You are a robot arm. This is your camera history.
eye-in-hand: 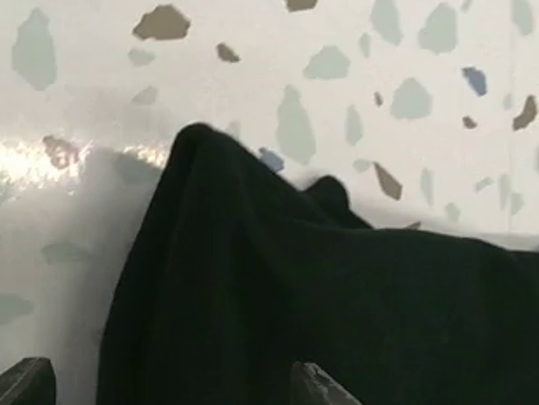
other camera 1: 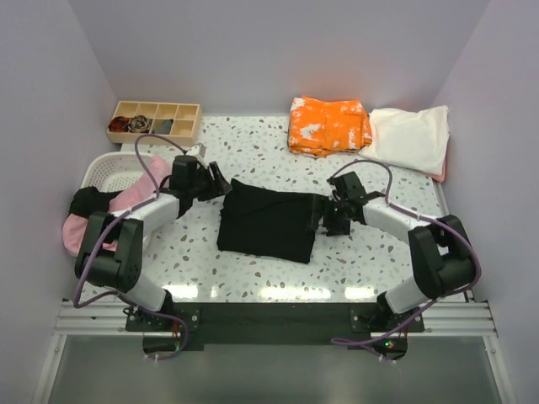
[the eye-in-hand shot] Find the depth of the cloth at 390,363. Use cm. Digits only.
24.0
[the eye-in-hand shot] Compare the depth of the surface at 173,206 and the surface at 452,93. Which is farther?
surface at 452,93
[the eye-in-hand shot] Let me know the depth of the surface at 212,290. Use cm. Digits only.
20.0
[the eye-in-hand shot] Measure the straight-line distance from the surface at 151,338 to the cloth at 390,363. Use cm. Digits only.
9.1
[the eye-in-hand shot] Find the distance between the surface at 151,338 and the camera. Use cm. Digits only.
19.5
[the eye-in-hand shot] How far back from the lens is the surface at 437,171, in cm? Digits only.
27.9
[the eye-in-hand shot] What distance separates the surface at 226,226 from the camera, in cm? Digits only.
20.4
